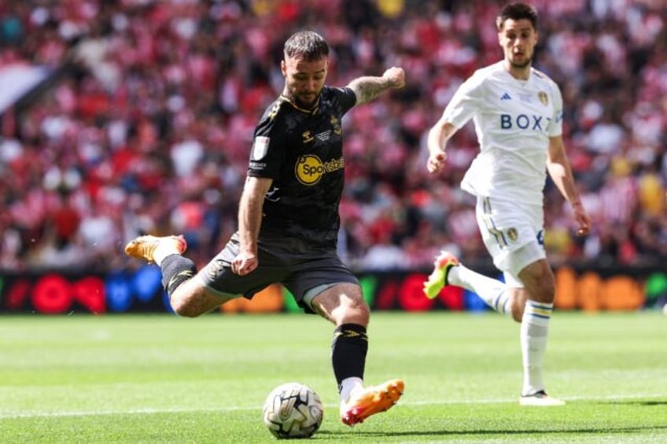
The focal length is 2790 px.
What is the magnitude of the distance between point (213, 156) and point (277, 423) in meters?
37.4

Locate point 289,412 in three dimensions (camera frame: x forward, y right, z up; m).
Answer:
(15.48, -0.25, -1.06)

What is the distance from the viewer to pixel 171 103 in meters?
56.0

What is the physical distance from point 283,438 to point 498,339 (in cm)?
2025

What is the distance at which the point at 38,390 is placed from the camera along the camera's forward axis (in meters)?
22.5

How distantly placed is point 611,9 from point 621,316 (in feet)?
44.6

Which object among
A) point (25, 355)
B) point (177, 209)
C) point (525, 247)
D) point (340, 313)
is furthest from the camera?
point (177, 209)

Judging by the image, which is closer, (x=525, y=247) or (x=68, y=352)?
(x=525, y=247)

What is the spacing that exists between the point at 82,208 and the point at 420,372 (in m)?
25.4

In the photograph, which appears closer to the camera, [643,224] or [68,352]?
[68,352]

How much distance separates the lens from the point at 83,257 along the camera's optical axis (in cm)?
4966

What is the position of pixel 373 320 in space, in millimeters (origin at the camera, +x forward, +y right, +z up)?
(45344, 645, -1598)

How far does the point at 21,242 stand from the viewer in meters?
49.7

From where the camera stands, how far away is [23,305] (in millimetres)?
48812

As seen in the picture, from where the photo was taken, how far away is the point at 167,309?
1959 inches

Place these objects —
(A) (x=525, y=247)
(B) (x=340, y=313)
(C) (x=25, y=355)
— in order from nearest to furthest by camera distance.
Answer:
(B) (x=340, y=313) → (A) (x=525, y=247) → (C) (x=25, y=355)

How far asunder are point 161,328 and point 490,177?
74.2 feet

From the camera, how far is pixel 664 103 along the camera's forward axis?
5512cm

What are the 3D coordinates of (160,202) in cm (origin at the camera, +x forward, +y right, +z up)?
(5069, -315, 36)

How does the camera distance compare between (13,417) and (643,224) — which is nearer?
(13,417)

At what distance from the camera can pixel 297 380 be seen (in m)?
24.1

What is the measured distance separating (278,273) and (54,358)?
1386 cm

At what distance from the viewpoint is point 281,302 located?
50.3 meters
